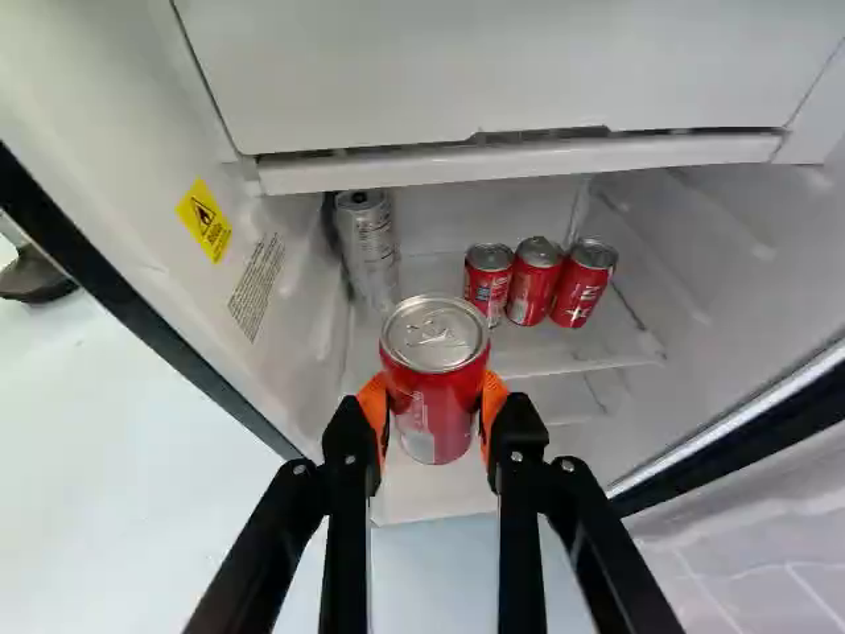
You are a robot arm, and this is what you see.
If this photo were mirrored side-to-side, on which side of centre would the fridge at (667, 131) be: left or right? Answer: left
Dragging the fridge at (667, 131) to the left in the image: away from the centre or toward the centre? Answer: toward the centre
